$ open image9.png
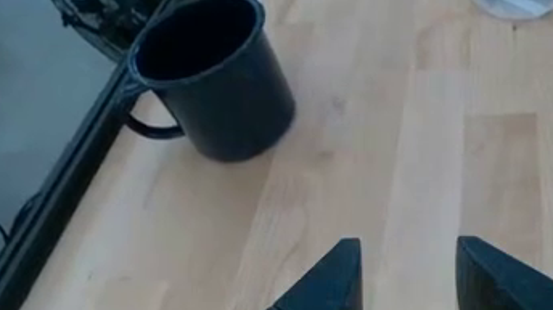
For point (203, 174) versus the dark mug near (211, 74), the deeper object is point (203, 174).
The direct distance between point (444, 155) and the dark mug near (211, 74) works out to 16.2 centimeters.
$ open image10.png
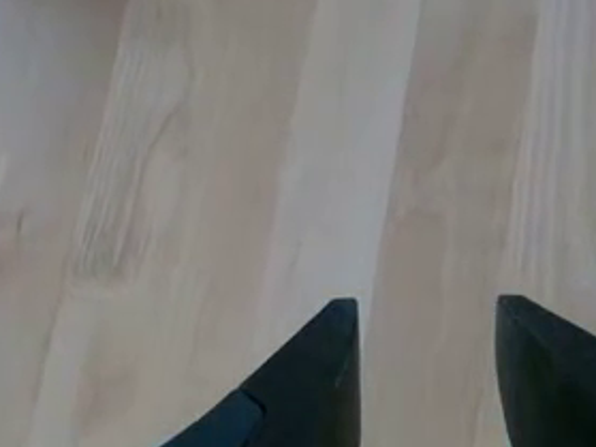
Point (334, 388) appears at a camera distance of 7.6 centimeters.
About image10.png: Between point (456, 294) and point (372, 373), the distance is 4.4 centimeters.
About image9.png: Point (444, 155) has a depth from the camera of 34.0 centimeters.
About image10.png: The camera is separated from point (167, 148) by 31.0 centimeters.
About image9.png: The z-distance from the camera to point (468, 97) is 36.4 centimeters.
